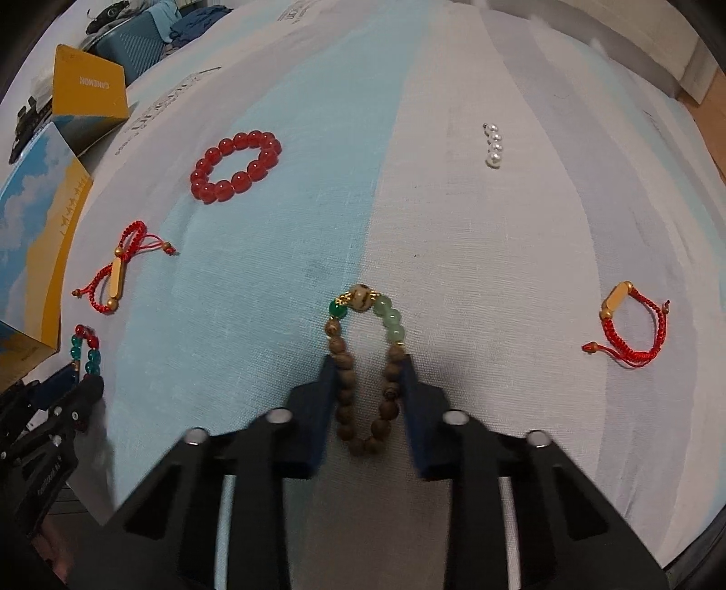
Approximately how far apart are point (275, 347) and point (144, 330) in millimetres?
93

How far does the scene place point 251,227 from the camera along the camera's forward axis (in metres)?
0.151

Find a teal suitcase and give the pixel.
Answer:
(130, 44)

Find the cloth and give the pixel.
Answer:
(453, 235)

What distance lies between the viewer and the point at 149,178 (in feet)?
0.586

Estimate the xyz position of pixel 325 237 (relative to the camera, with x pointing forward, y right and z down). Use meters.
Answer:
(0.146, -0.024, -0.031)

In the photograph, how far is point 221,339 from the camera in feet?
0.413

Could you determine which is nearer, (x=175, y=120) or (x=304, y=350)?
(x=304, y=350)

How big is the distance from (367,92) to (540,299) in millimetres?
239

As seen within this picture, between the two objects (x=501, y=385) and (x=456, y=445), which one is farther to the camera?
(x=501, y=385)

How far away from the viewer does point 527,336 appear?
123 mm

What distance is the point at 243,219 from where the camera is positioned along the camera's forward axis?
0.154 meters

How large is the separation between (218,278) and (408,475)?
13.8 cm

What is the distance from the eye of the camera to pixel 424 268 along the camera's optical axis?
0.453ft

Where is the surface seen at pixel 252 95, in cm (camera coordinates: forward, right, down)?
(23.1, -13.2, -22.3)

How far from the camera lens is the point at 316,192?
16.0 cm

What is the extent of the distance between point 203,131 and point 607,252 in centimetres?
36.0

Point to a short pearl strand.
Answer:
[492, 146]

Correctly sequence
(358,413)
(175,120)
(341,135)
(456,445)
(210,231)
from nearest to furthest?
(456,445)
(358,413)
(210,231)
(341,135)
(175,120)

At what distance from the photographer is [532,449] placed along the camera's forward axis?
61 millimetres
